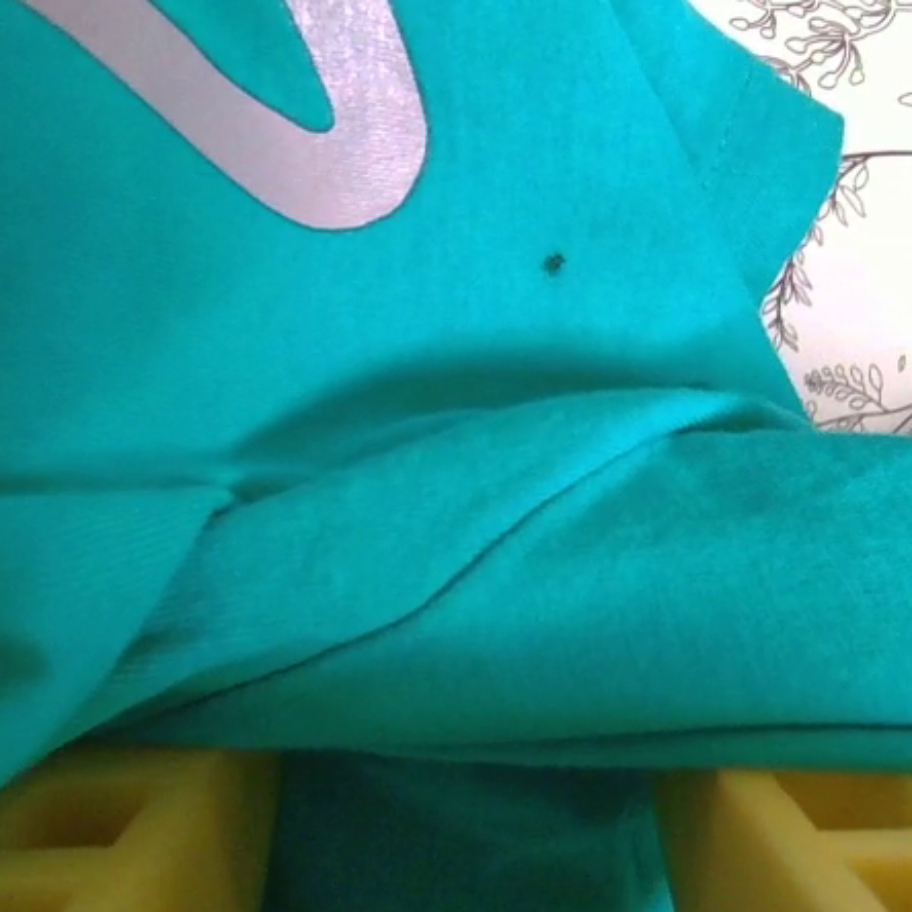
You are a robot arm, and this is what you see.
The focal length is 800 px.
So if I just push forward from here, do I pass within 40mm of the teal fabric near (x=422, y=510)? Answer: Yep.
